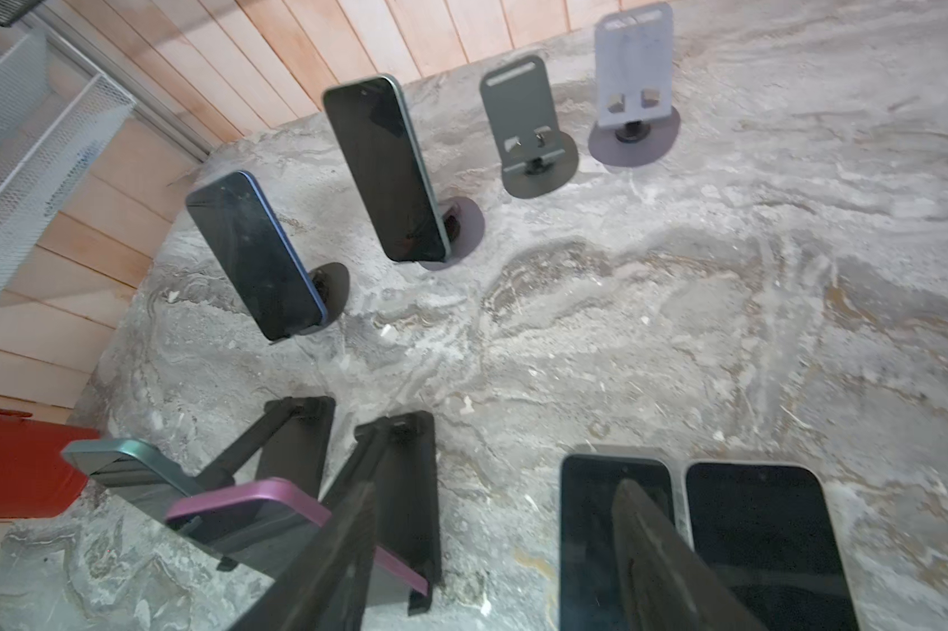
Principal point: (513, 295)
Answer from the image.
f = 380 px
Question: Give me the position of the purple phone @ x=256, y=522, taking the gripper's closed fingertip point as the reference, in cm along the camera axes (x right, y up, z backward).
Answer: (-11.7, -5.4, -8.5)

